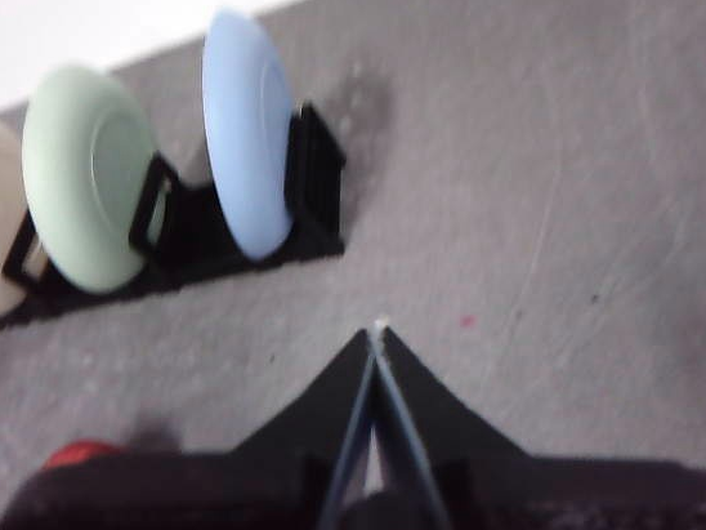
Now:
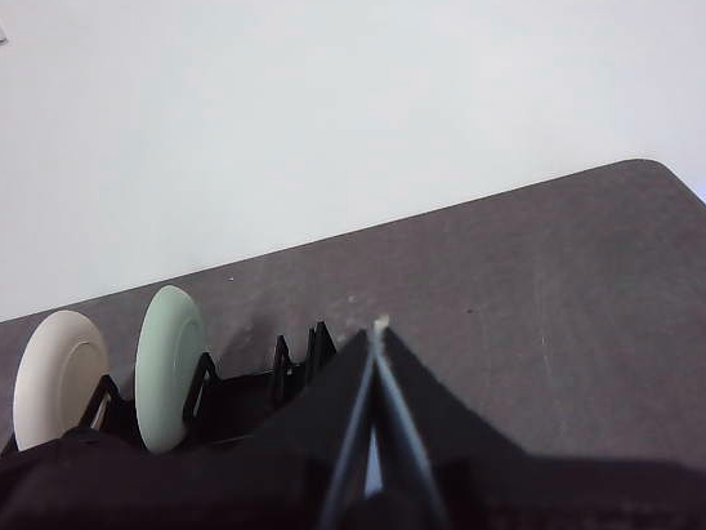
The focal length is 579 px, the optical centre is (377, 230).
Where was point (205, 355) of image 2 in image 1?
[157, 160]
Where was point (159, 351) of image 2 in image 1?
[58, 163]
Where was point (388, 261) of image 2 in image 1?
[407, 9]
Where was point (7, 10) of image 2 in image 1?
out of view
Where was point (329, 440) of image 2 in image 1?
on the gripper
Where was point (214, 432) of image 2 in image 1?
[187, 258]
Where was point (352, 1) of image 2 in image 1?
out of view
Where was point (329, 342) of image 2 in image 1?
[323, 132]
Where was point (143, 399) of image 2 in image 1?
[50, 232]
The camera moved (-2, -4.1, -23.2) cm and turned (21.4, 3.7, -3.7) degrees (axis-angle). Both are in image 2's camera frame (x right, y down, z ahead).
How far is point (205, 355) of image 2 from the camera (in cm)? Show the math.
Match in image 1: (157, 160)
Lens distortion: small
Corrected for the turn = (157, 160) rotated by (-21.4, -3.7, 3.7) degrees = (106, 364)
Shift in x = 106 - 205 = -99 px
Pixels from centre = 106 - 377 = -271 px
Depth = (focal length * move right - pixels from centre * move ahead) / shift = (579 * (-2) - (-271) * (-23.2)) / (-99) = (-1158 - 6287.2) / (-99) = -7445.2 / (-99) = 75.2 cm
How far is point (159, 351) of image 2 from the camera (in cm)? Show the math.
Match in image 1: (58, 163)
Lens distortion: small
Corrected for the turn = (58, 163) rotated by (-21.4, -3.7, 3.7) degrees = (-2, 361)
Shift in x = -2 - 159 = -161 px
Pixels from centre = -2 - 377 = -379 px
Depth = (focal length * move right - pixels from centre * move ahead) / shift = (579 * (-2) - (-379) * (-23.2)) / (-161) = (-1158 - 8792.8) / (-161) = -9950.8 / (-161) = 61.8 cm
